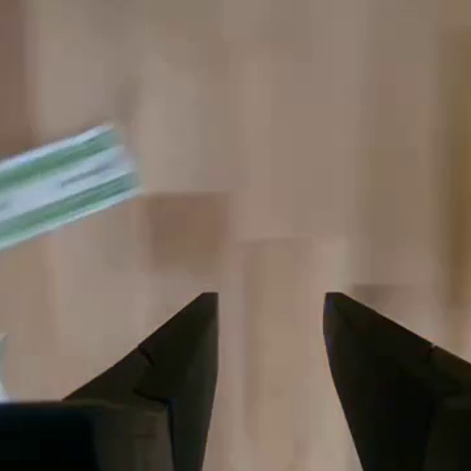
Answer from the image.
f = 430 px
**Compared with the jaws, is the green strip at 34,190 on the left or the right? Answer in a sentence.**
The lateral correction needed for the green strip at 34,190 is to the left.

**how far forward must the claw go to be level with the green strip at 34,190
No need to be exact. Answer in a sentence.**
Looking down the gripper's axis, the fingertips are behind the green strip at 34,190 by 8 cm.

